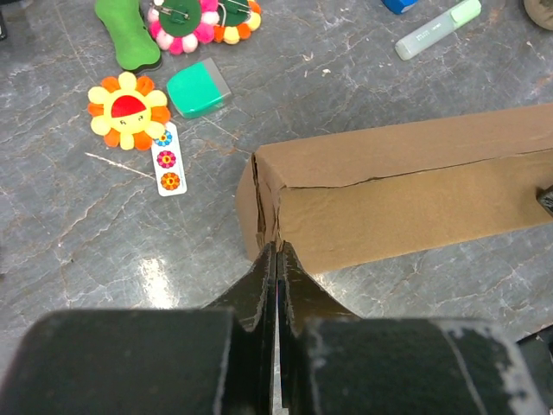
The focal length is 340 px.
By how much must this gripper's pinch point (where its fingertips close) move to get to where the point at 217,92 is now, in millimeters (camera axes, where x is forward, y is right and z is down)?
(168, -59, -128)

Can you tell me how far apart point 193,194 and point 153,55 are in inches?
5.27

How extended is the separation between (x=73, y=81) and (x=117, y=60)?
0.164 ft

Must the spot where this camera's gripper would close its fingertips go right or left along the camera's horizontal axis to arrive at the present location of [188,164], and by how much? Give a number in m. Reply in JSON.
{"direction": "left", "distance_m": 0.089}

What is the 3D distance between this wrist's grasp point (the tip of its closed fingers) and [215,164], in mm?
205

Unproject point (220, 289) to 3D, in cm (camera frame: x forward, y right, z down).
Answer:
(32.6, -5.9, 7.8)

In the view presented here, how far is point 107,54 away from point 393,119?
0.983 ft

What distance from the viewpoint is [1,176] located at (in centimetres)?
30.0

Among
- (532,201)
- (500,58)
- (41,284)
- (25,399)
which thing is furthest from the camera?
(500,58)

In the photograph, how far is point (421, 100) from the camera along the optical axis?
0.380 m

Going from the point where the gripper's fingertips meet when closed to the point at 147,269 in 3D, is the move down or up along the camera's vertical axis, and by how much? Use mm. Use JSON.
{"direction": "down", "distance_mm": 38}

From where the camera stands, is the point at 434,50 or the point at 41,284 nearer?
the point at 41,284

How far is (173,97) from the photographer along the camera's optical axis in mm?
313

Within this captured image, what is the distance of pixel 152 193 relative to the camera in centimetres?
32.1

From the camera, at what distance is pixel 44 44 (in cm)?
31.4

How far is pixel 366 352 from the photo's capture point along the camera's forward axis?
0.031 m

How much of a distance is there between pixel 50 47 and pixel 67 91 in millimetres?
45

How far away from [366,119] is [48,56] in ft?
1.044

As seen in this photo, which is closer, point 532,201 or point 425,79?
point 532,201

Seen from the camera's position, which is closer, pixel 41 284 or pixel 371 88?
pixel 41 284

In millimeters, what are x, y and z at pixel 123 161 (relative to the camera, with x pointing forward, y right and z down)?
(319, -149, -45)

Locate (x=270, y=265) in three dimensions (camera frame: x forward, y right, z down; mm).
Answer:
(115, -4, 19)

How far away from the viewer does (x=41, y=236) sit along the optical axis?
30.2 cm

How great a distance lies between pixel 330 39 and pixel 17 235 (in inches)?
14.24

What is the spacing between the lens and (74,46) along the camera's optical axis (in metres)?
0.319

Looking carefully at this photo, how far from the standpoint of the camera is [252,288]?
0.309 ft

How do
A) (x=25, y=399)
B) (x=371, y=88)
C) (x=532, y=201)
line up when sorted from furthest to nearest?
(x=371, y=88) → (x=532, y=201) → (x=25, y=399)
